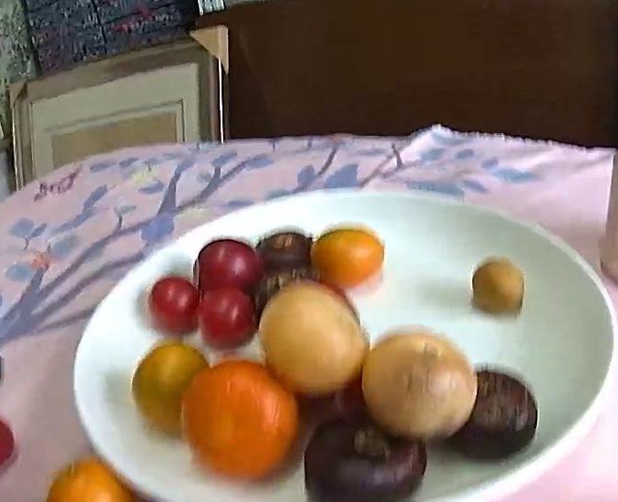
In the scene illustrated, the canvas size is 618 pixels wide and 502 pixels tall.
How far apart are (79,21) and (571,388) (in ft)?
5.033

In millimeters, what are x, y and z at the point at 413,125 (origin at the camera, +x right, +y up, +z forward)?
(205, 258, 1103)

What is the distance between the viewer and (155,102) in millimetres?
1224

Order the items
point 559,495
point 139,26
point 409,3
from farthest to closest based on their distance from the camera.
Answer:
point 139,26 → point 409,3 → point 559,495

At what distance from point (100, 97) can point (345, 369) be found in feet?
4.159

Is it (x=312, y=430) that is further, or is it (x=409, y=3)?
(x=409, y=3)

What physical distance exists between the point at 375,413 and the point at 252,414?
0.142 ft

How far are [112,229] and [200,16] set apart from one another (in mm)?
890

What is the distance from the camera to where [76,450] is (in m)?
0.239

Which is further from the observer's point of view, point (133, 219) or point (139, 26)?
point (139, 26)

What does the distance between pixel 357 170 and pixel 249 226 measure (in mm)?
151

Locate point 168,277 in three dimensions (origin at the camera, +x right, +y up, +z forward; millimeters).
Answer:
(-77, -13, 304)

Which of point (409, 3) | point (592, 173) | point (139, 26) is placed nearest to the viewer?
point (592, 173)

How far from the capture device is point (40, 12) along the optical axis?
138.2 cm

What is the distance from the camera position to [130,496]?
18.8 cm

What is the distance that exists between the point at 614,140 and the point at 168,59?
0.932 metres

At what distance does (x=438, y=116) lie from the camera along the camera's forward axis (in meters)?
1.078

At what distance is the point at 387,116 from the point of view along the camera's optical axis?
1.113 meters

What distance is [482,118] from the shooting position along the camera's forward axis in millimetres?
1046

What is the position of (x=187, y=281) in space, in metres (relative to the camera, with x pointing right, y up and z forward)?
(-0.066, -0.015, 0.303)

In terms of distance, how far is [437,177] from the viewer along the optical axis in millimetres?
459

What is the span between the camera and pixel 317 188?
467mm

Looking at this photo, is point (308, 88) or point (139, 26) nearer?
point (308, 88)
